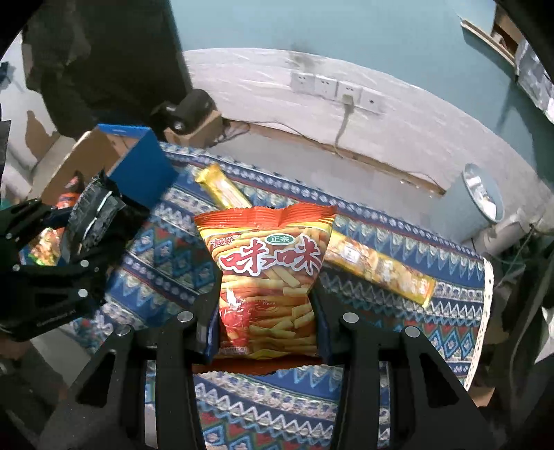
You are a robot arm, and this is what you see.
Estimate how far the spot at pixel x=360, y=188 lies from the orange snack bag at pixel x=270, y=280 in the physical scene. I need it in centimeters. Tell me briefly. 80.8 centimeters
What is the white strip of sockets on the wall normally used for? It is used to plug in electrical devices and supply them with power.
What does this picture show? A black gripper holds a red and orange snack bag above a patterned blue rug, with an open box, another robot gripper and a power strip around it.
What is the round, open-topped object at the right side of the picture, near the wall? A light blue-grey bin
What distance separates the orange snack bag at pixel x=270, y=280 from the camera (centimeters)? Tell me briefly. Approximately 8.9 centimeters.
